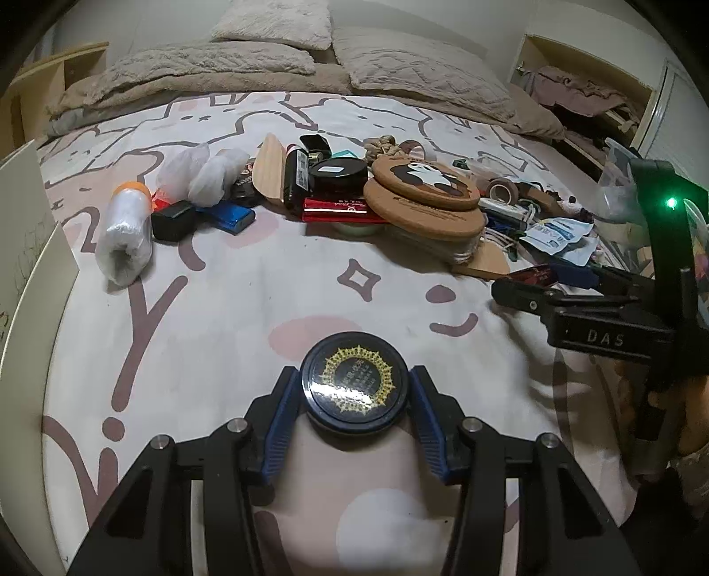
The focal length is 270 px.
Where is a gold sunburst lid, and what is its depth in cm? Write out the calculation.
Location: (355, 383)
Endpoints: (303, 392), (409, 375)
Size in the image = √((409 − 303)² + (392 − 375)²) = 107 px
Actual size ≈ 4.6 cm
Depth = focal length × actual size / size in the image = 270 × 4.6 / 107 = 11.6 cm
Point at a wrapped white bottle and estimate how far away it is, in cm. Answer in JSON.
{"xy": [126, 231], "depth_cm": 12.3}
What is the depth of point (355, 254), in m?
0.188
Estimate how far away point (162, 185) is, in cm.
15.7
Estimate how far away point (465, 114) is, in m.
0.693
